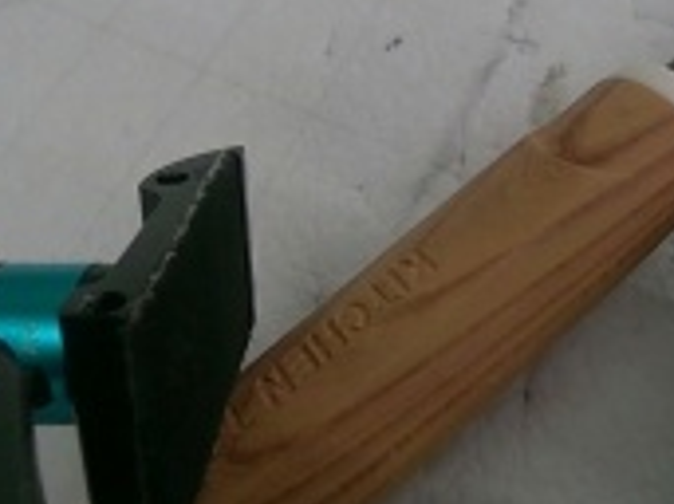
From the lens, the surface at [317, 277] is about 112 millimeters away.
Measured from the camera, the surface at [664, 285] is 104 millimeters away.
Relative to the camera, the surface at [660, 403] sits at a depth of 98 millimeters.
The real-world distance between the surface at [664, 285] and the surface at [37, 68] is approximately 97 millimeters.
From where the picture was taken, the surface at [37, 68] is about 134 millimeters away.
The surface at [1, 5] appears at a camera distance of 141 millimeters.
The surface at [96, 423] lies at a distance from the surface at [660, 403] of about 63 millimeters.
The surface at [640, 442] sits 96 millimeters from the camera.
